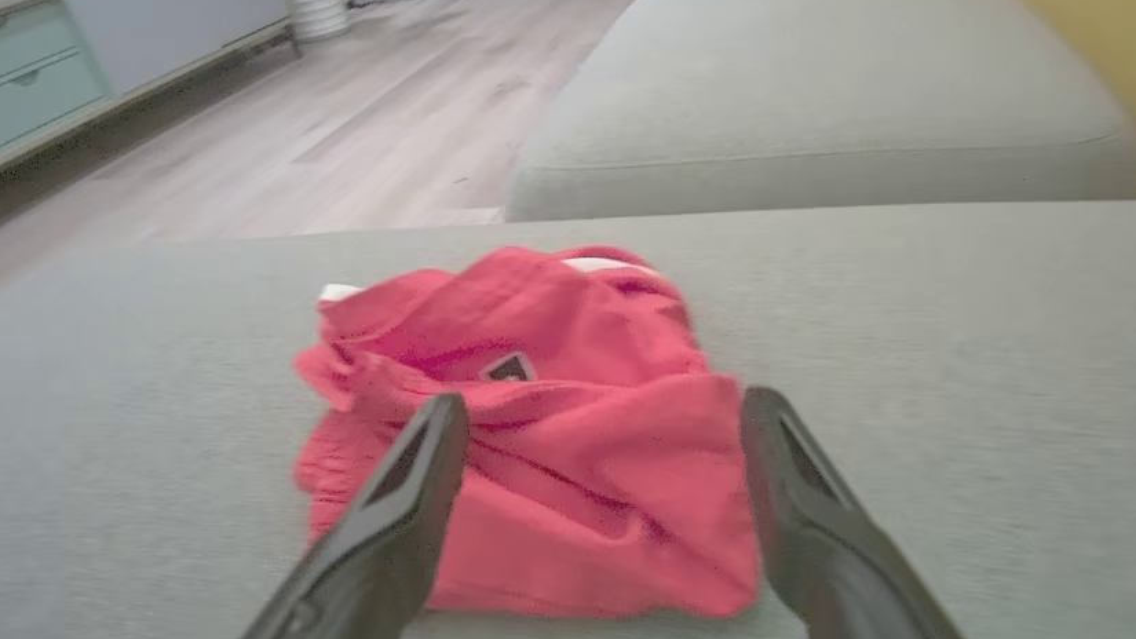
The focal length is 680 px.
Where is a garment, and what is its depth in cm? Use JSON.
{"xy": [602, 514], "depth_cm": 21.0}
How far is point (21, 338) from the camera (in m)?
0.449
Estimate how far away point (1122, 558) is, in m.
0.199
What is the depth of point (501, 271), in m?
0.257
